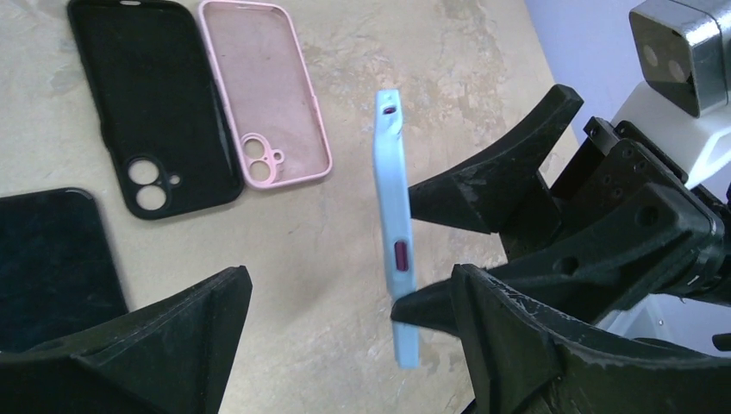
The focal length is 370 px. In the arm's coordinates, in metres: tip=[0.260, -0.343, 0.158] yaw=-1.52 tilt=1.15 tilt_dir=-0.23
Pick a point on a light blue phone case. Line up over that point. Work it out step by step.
Light blue phone case: at (392, 233)
Where the gripper would land: (252, 284)
Gap right in the picture ≈ 0.015 m
Gap up in the picture ≈ 0.016 m
Picture right, in the arm's axes = (cos(yaw), sin(yaw)) = (cos(-1.52), sin(-1.52)) = (0.051, -0.999)
Picture up, in the arm's axes = (-sin(yaw), cos(yaw)) = (0.999, 0.051)
Move = gap right · picture right + gap up · picture up = 0.015 · (0.051, -0.999) + 0.016 · (0.999, 0.051) = (0.017, -0.014) m
Goal = tip + move = (0.260, -0.343) + (0.017, -0.014) = (0.277, -0.357) m
Length of the move = √(0.017² + (-0.014)²) = 0.022 m
Lined up already (within 0.02 m)? 0.022 ≥ 0.02, so no
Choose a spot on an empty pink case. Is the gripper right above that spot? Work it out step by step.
Empty pink case: at (267, 86)
Where the gripper would land: (252, 284)
Gap right in the picture ≈ -0.002 m
Gap up in the picture ≈ 0.156 m
Picture right, in the arm's axes = (cos(yaw), sin(yaw)) = (cos(-1.52), sin(-1.52)) = (0.051, -0.999)
Picture up, in the arm's axes = (-sin(yaw), cos(yaw)) = (0.999, 0.051)
Move = gap right · picture right + gap up · picture up = -0.002 · (0.051, -0.999) + 0.156 · (0.999, 0.051) = (0.156, 0.010) m
Goal = tip + move = (0.260, -0.343) + (0.156, 0.010) = (0.416, -0.333) m
Length of the move = √(0.156² + 0.010²) = 0.156 m
Lined up (within 0.02 m)? 0.156 ≥ 0.02, so no
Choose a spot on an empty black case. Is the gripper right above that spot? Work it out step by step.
Empty black case: at (155, 103)
Where the gripper would land: (252, 284)
Gap right in the picture ≈ -0.077 m
Gap up in the picture ≈ 0.119 m
Picture right, in the arm's axes = (cos(yaw), sin(yaw)) = (cos(-1.52), sin(-1.52)) = (0.051, -0.999)
Picture up, in the arm's axes = (-sin(yaw), cos(yaw)) = (0.999, 0.051)
Move = gap right · picture right + gap up · picture up = -0.077 · (0.051, -0.999) + 0.119 · (0.999, 0.051) = (0.115, 0.083) m
Goal = tip + move = (0.260, -0.343) + (0.115, 0.083) = (0.375, -0.260) m
Length of the move = √(0.115² + 0.083²) = 0.142 m
Lined up (within 0.02 m)? 0.142 ≥ 0.02, so no
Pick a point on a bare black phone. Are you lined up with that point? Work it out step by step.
Bare black phone: at (52, 259)
Where the gripper would land: (252, 284)
Gap right in the picture ≈ -0.116 m
Gap up in the picture ≈ 0.012 m
Picture right, in the arm's axes = (cos(yaw), sin(yaw)) = (cos(-1.52), sin(-1.52)) = (0.051, -0.999)
Picture up, in the arm's axes = (-sin(yaw), cos(yaw)) = (0.999, 0.051)
Move = gap right · picture right + gap up · picture up = -0.116 · (0.051, -0.999) + 0.012 · (0.999, 0.051) = (0.006, 0.116) m
Goal = tip + move = (0.260, -0.343) + (0.006, 0.116) = (0.266, -0.227) m
Length of the move = √(0.006² + 0.116²) = 0.116 m
Lined up (within 0.02 m)? 0.116 ≥ 0.02, so no
